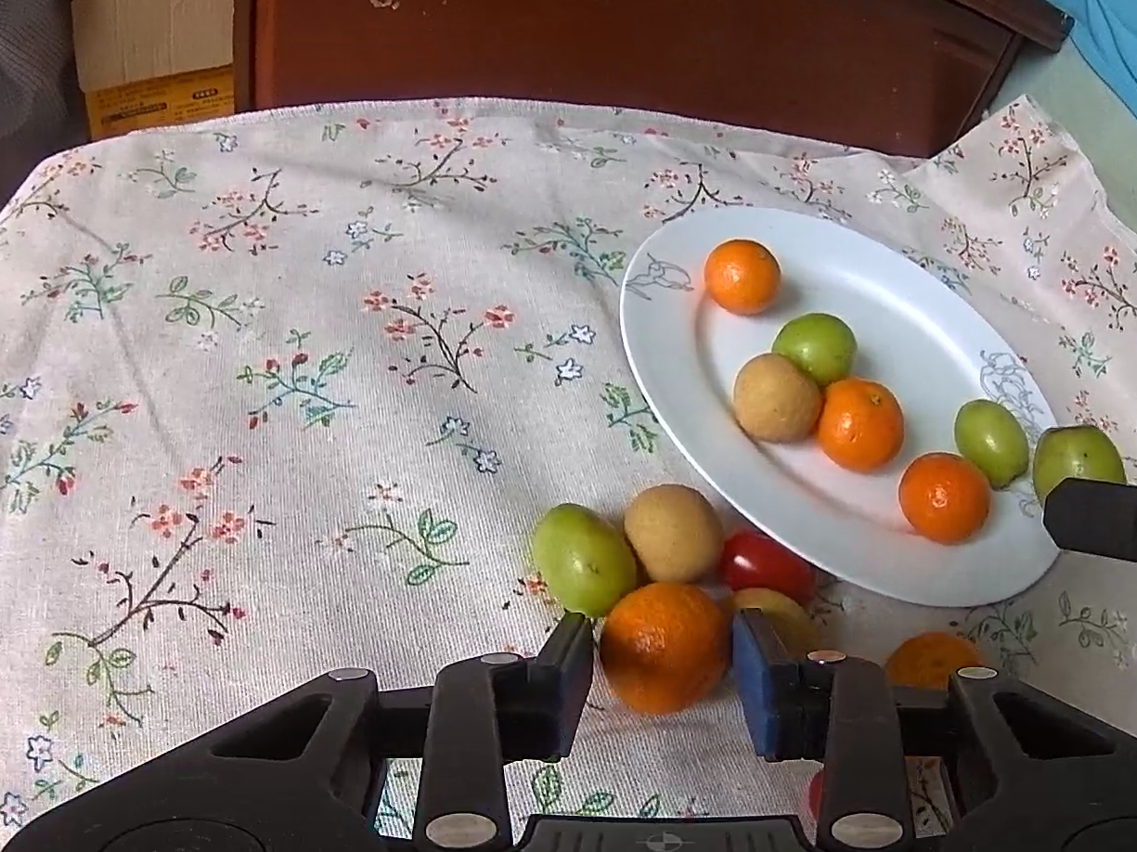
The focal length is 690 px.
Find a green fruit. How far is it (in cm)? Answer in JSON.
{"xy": [584, 560], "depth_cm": 17.0}
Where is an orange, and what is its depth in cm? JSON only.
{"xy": [666, 639], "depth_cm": 14.8}
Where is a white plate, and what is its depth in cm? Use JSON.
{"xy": [924, 342], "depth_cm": 30.6}
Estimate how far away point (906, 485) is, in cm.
22.1
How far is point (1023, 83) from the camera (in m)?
0.376
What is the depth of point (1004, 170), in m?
0.373
